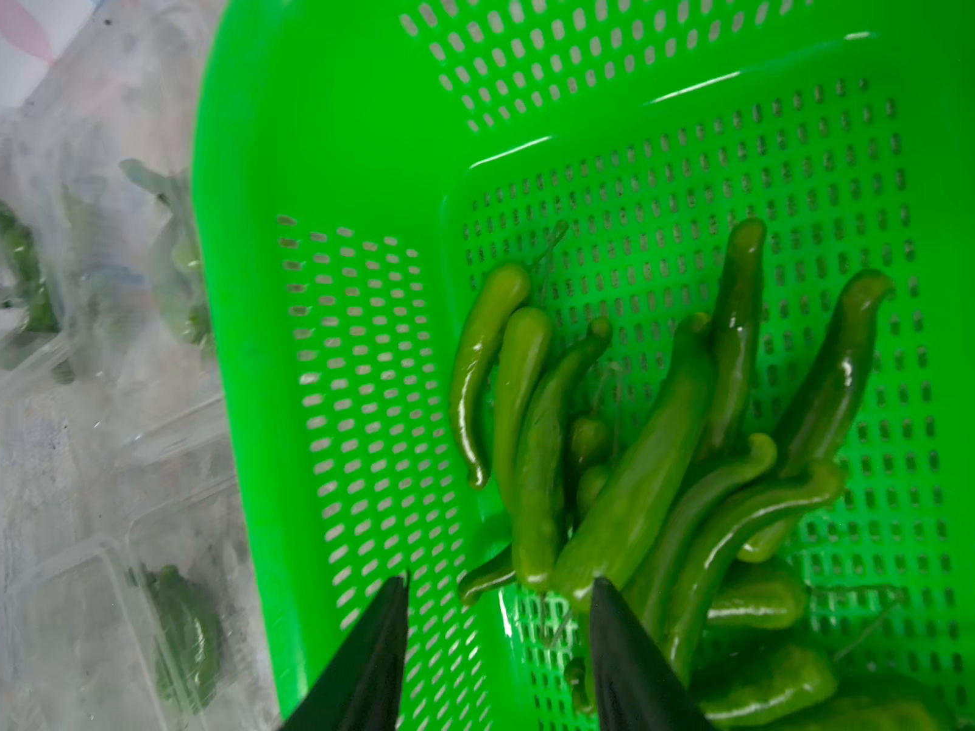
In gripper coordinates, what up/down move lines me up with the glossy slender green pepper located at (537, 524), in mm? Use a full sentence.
The gripper's vertical error to the glossy slender green pepper located at (537, 524), expressed in its own frame, is 25 mm down.
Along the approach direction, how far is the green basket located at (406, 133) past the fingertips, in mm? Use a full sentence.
The approach-axis offset between the TCP and the green basket located at (406, 133) is 121 mm.
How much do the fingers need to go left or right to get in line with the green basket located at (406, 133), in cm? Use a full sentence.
The lateral move that lines the hand up with the green basket located at (406, 133) is 4.3 cm left.
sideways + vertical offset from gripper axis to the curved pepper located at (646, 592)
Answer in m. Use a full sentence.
The sideways and vertical offset from the gripper's axis to the curved pepper located at (646, 592) is 0.043 m right and 0.033 m down.
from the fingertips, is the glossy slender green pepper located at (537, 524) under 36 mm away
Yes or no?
No.
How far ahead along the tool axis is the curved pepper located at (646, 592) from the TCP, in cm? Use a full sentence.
The forward distance from the fingertips along the tool axis to the curved pepper located at (646, 592) is 2.6 cm.
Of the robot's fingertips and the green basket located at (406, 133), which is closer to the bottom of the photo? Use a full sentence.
The robot's fingertips are closer to the bottom edge than the green basket located at (406, 133).
